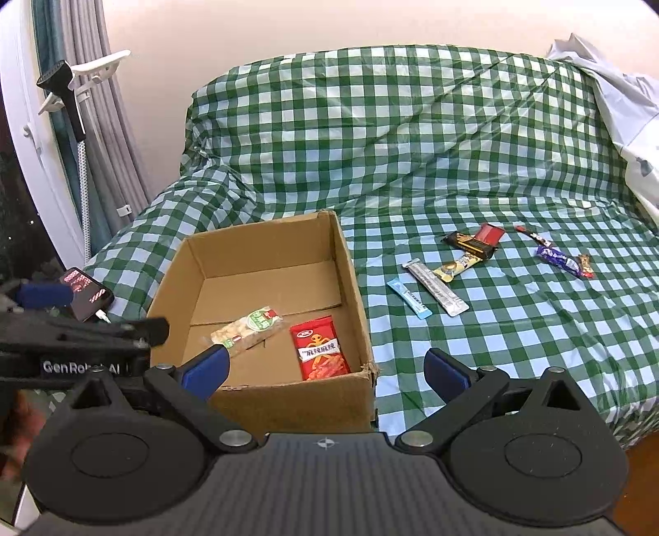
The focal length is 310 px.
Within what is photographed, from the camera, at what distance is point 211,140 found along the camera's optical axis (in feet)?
2.537

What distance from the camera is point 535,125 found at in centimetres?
64.2

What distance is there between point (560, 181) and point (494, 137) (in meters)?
0.256

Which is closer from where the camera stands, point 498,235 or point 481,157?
point 498,235

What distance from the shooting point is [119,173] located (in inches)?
34.33

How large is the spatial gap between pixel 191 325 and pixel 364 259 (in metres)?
0.363

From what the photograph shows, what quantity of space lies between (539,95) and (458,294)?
66.8 centimetres

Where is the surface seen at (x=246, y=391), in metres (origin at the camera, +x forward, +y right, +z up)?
(0.273, -0.076, -0.110)

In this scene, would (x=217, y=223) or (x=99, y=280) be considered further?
(x=217, y=223)

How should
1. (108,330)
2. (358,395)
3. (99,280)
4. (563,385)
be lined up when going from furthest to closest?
(99,280) → (358,395) → (108,330) → (563,385)

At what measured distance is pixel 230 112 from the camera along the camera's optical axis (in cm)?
73.0

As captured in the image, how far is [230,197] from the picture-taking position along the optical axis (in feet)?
2.416

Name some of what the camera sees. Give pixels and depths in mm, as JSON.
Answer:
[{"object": "wall", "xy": [255, 29], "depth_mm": 704}, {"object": "bedspread", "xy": [412, 136], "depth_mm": 709}]

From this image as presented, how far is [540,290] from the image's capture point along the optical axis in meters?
0.478

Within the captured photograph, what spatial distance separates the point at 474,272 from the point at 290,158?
20.92 inches

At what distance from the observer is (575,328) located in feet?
1.272

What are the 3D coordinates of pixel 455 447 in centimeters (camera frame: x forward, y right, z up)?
(5.1, 2.6, -3.5)

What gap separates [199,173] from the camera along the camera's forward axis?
730 mm
